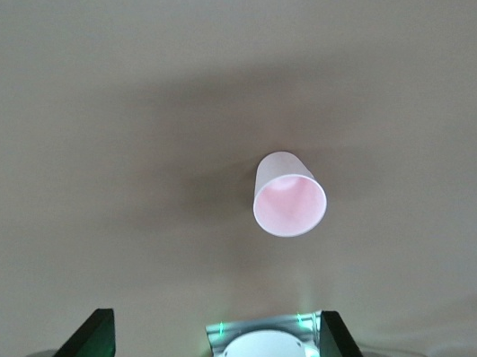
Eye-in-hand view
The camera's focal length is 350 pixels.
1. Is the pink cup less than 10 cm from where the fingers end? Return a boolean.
false
